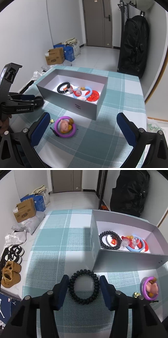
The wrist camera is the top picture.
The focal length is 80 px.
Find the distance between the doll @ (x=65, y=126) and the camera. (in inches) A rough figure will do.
I'd estimate 6 inches.
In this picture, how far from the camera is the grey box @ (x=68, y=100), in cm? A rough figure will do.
Its depth is about 16 centimetres.
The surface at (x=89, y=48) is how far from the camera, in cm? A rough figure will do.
Roughly 211 centimetres from the viewpoint.
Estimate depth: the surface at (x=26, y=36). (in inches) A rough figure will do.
It's roughly 28 inches from the lens.
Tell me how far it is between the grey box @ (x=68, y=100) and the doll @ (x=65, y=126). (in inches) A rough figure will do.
Close to 2 inches.
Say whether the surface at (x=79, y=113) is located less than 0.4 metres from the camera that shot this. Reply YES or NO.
YES
